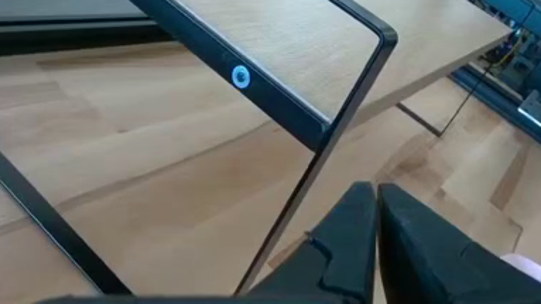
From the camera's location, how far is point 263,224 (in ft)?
0.892

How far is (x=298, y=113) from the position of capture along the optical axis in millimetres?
137

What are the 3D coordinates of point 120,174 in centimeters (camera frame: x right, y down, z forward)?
(-8.1, 1.2, 26.6)

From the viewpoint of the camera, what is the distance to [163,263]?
23.3 cm

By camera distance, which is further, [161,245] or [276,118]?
[161,245]

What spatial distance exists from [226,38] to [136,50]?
0.241m

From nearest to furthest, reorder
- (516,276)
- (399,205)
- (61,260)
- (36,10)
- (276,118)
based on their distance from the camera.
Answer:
(516,276) → (399,205) → (276,118) → (61,260) → (36,10)

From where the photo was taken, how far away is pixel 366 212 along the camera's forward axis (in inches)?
3.39

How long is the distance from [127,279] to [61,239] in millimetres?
36

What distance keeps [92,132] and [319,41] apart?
167mm

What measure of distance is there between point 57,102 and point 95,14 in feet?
0.365

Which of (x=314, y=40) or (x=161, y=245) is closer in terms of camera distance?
(x=314, y=40)

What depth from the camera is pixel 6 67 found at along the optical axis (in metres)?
0.307

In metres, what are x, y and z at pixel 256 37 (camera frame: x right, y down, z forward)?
(-0.004, -0.039, 0.157)

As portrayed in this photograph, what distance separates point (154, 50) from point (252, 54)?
9.78 inches

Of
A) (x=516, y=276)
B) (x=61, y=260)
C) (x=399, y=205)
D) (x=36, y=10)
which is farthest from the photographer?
(x=36, y=10)

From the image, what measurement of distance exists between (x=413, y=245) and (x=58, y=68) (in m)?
0.303

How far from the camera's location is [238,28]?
0.156 meters

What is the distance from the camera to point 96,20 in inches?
14.51

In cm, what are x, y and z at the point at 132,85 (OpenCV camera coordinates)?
(-9.4, -4.6, 32.8)

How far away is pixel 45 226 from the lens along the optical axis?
22.9 cm

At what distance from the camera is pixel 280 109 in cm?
14.0

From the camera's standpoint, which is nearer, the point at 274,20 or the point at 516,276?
the point at 516,276
